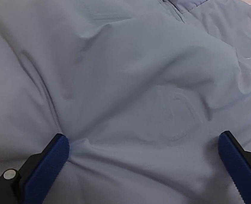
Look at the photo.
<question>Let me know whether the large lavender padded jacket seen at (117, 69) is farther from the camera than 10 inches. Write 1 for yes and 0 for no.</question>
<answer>0</answer>
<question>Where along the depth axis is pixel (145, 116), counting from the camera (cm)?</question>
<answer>12.0 centimetres</answer>
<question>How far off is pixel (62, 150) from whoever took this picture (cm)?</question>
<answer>10.4 centimetres</answer>
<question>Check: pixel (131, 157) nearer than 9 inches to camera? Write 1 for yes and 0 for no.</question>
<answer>1</answer>
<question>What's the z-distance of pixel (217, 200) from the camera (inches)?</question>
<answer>4.1 inches</answer>
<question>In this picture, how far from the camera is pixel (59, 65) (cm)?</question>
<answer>11.9 centimetres</answer>
